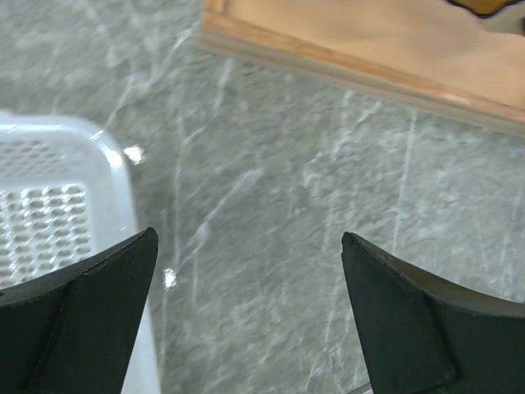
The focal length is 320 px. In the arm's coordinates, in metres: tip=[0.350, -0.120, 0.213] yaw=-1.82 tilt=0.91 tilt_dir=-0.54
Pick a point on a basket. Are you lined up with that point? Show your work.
Basket: pixel (49, 213)
Going straight down, the gripper lands at: (191, 212)
Offset right in the picture ≈ -0.129 m
Offset up in the picture ≈ 0.000 m
Picture right, in the arm's axes = (cos(yaw), sin(yaw)) = (cos(-1.82), sin(-1.82)) = (-0.247, -0.969)
Picture up, in the arm's axes = (-sin(yaw), cos(yaw)) = (0.969, -0.247)
Move = offset right × picture right + offset up × picture up = -0.129 × (-0.247, -0.969) + 0.000 × (0.969, -0.247) = (0.032, 0.125) m
New position = tip + move = (0.350, -0.120) + (0.032, 0.125) = (0.382, 0.005) m
Distance to move = √(0.032² + 0.125²) = 0.129 m
Lined up (within 0.02 m)? 0.129 ≥ 0.02, so no
